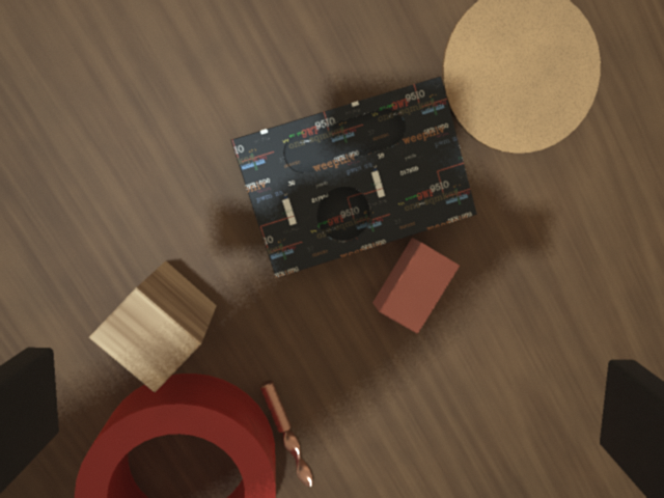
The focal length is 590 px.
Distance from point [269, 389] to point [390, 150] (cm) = 16
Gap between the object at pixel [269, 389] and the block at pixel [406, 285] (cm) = 8
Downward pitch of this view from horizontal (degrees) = 80
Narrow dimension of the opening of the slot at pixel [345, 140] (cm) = 2
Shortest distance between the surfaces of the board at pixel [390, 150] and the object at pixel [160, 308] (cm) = 4
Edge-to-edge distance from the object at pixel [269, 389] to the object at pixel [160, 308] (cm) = 5
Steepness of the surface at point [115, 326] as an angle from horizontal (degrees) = 0
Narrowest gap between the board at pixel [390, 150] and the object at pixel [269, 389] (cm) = 7
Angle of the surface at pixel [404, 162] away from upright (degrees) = 90
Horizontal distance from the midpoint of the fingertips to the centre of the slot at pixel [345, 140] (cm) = 7
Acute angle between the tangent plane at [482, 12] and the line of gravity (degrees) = 90
